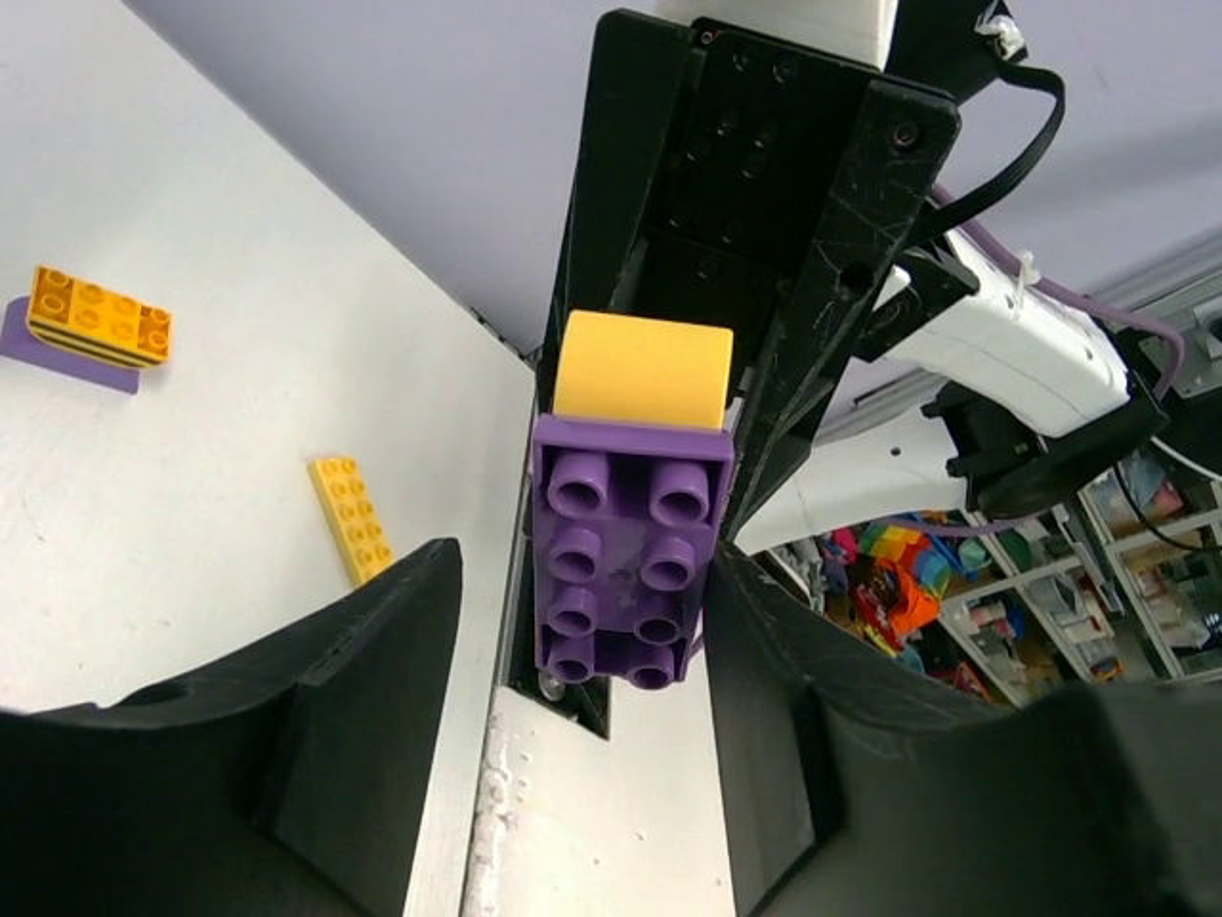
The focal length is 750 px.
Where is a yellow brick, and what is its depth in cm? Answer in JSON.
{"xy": [350, 516], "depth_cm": 48.1}
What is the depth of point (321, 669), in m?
0.083
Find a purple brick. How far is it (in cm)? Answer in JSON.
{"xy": [625, 551], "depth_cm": 13.1}
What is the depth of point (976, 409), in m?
0.489
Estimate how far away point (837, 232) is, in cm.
16.9
